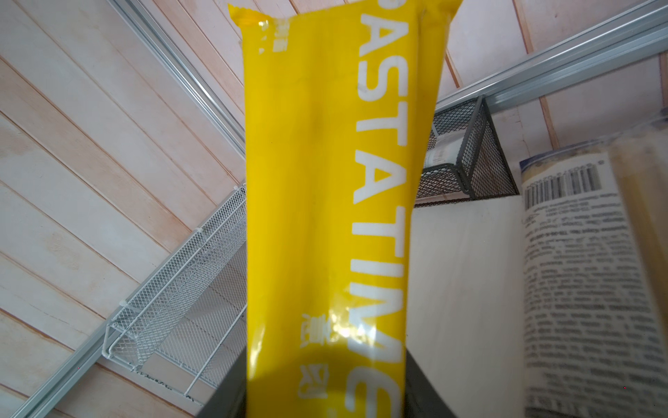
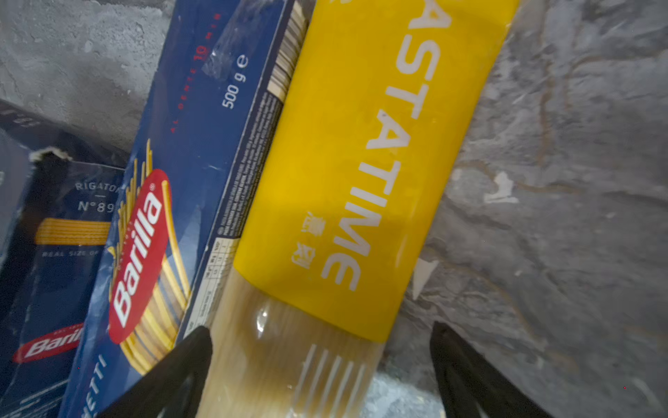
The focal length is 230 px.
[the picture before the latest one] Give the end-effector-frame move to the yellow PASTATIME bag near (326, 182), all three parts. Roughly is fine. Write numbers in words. Three millimetres to the right, then sixty-four millimetres up, then two millimetres back.
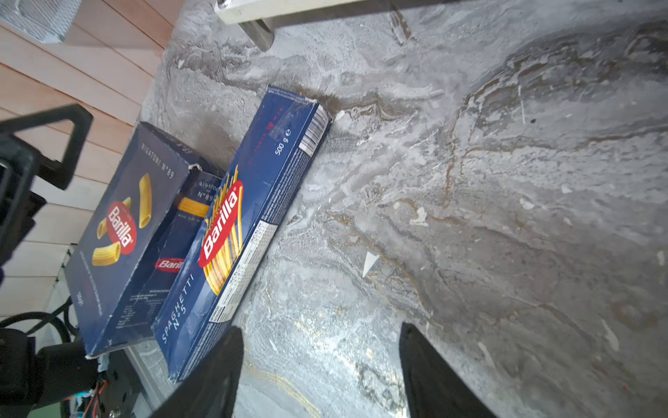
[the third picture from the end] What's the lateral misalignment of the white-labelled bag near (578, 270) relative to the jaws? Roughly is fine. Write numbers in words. One hundred nine millimetres to the right.
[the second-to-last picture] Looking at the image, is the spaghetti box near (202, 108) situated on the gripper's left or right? Left.
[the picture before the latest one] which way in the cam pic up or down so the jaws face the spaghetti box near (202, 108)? Up.
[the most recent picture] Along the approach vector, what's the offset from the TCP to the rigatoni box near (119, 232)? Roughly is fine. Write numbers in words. One hundred forty-eight millimetres.
